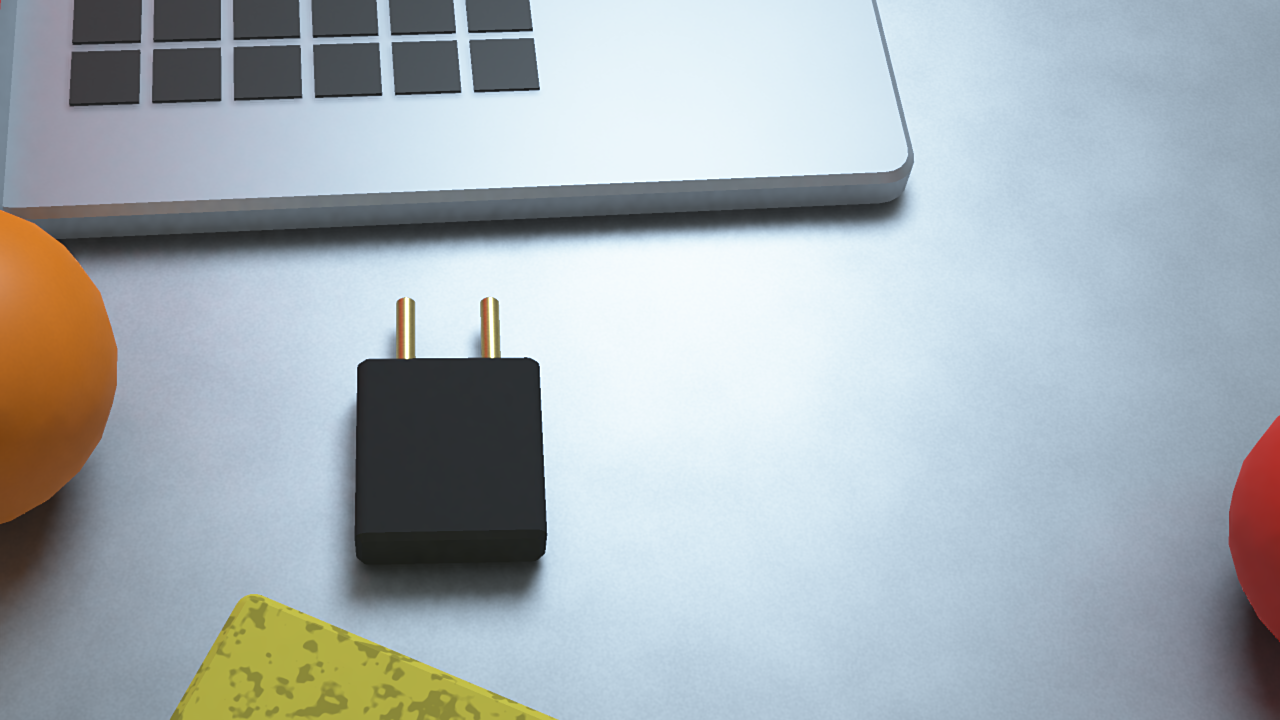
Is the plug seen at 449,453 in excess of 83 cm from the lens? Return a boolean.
false
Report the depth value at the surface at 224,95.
44.7 cm
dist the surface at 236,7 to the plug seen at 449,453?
13.6 cm
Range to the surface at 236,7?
46.0 cm
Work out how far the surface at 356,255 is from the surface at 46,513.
9.3 cm
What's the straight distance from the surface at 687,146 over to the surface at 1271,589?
16.8 cm
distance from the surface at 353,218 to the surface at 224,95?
4.4 cm
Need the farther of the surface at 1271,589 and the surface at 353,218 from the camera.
the surface at 353,218
